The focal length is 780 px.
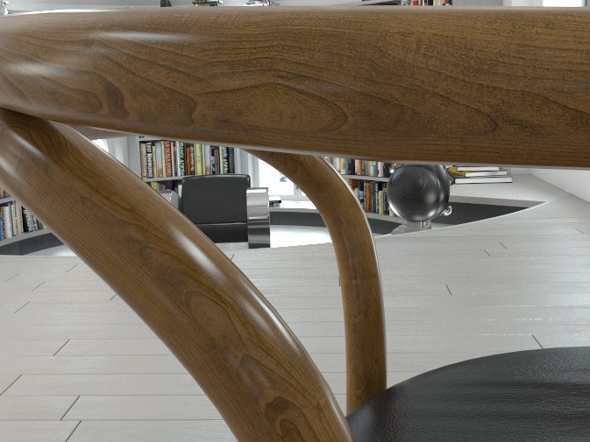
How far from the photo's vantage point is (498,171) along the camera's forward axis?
16.5 ft

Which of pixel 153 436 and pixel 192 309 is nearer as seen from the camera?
pixel 192 309

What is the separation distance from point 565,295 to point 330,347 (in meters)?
0.87

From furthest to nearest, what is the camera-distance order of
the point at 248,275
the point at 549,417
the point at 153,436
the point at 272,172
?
1. the point at 272,172
2. the point at 248,275
3. the point at 153,436
4. the point at 549,417

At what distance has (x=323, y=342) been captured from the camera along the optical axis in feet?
6.89

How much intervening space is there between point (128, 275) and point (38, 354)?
78.2 inches

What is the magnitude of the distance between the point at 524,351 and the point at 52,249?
6557 millimetres

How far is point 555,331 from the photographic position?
214 cm

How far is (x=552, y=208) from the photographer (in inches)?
158

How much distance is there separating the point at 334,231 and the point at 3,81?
15.4 inches

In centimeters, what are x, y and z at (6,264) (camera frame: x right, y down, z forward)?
(-117, 18, 313)

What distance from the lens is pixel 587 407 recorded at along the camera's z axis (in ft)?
1.62

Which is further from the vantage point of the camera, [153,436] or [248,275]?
[248,275]

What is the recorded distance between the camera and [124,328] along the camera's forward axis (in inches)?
89.2

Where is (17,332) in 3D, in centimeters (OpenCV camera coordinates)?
(-81, 32, 226)

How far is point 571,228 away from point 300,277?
1.41 meters

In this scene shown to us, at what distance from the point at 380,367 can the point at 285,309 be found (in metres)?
1.83

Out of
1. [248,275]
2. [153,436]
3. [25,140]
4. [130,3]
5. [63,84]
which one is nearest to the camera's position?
[63,84]

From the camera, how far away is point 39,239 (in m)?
6.72

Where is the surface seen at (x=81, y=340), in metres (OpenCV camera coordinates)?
(-0.60, 0.33, 2.18)

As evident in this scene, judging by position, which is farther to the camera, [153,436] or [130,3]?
[130,3]

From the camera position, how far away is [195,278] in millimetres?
220

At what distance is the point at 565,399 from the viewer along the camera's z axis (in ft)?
1.66
